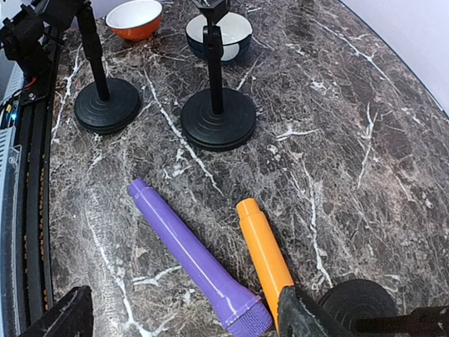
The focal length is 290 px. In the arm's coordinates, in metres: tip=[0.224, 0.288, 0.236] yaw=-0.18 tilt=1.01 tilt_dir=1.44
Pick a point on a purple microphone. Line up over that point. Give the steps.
Purple microphone: pixel (240, 311)
Going straight down, the gripper lands at: (204, 314)
Error right in the picture ≈ 0.036 m
Error up in the picture ≈ 0.000 m
Picture right, in the arm's axes = (cos(yaw), sin(yaw)) = (cos(-0.18), sin(-0.18)) = (0.984, -0.179)
Picture up, in the arm's axes = (-sin(yaw), cos(yaw)) = (0.179, 0.984)
Move = error right × picture right + error up × picture up = 0.036 × (0.984, -0.179) + 0.000 × (0.179, 0.984) = (0.035, -0.006) m
New position = tip + move = (0.224, 0.288) + (0.035, -0.006) = (0.259, 0.282) m
Length of the move = √(0.035² + (-0.006)²) = 0.036 m
Already lined up (within 0.02 m)? 0.036 ≥ 0.02, so no
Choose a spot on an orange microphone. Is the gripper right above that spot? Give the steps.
Orange microphone: pixel (268, 261)
Going straight down, the gripper lands at: (204, 314)
Error right in the picture ≈ 0.070 m
Error up in the picture ≈ 0.051 m
Picture right, in the arm's axes = (cos(yaw), sin(yaw)) = (cos(-0.18), sin(-0.18)) = (0.984, -0.179)
Picture up, in the arm's axes = (-sin(yaw), cos(yaw)) = (0.179, 0.984)
Move = error right × picture right + error up × picture up = 0.070 × (0.984, -0.179) + 0.051 × (0.179, 0.984) = (0.078, 0.038) m
New position = tip + move = (0.224, 0.288) + (0.078, 0.038) = (0.302, 0.326) m
Length of the move = √(0.078² + 0.038²) = 0.087 m
Lined up (within 0.02 m)? 0.087 ≥ 0.02, so no
